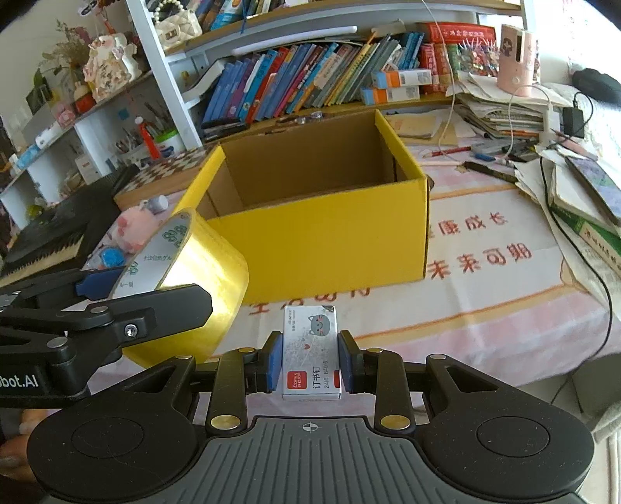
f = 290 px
| can see the paper stacks | True. |
| tabletop pixel | (484, 310) |
| more remote of the spot at pixel (148, 321) and the spot at pixel (281, 98) | The spot at pixel (281, 98). |
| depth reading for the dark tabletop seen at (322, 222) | Not found. |
